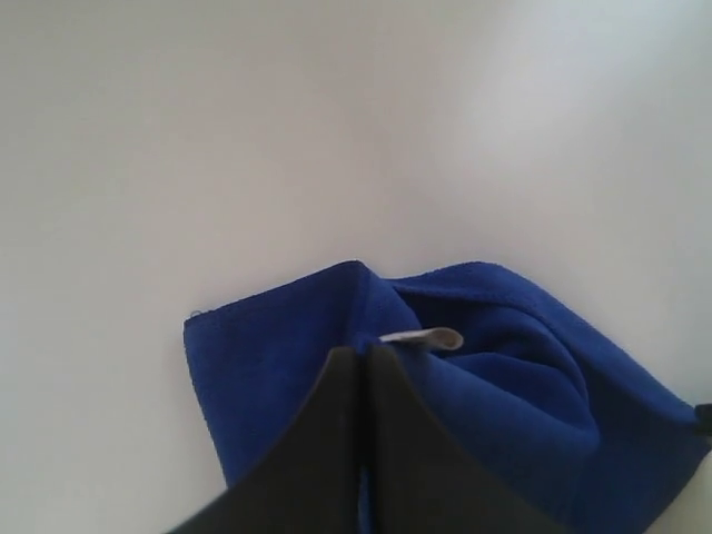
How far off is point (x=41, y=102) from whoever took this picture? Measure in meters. 0.363
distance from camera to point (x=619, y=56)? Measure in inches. 16.1
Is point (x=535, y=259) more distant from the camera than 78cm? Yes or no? no
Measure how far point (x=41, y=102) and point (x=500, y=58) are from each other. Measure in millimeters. 317
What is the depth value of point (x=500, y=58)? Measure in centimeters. 40.2
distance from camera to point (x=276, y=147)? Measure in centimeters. 36.3
